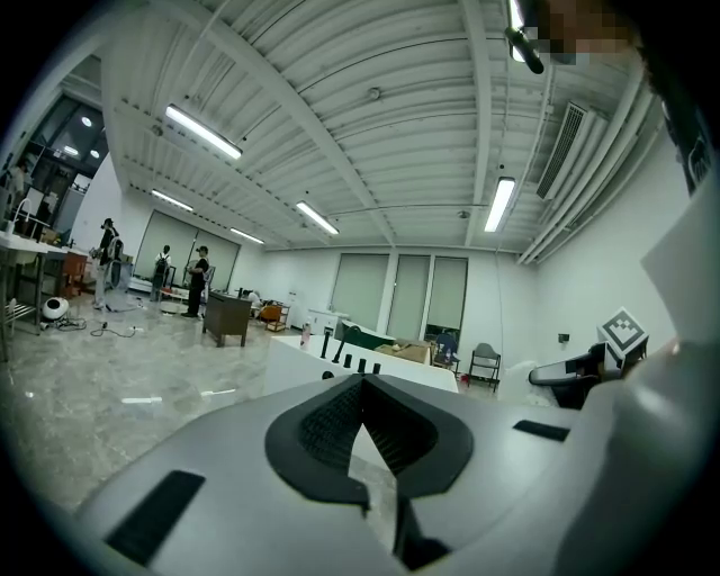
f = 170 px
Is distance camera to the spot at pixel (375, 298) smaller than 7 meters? yes
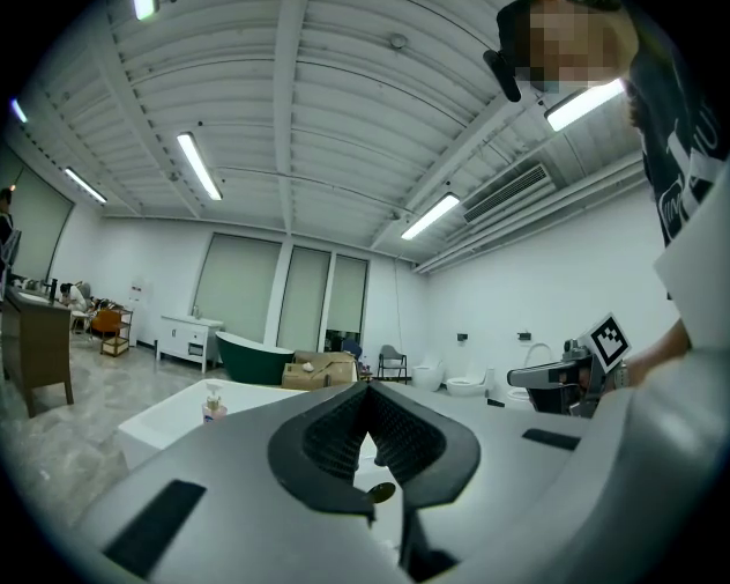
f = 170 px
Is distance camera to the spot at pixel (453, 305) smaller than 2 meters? no
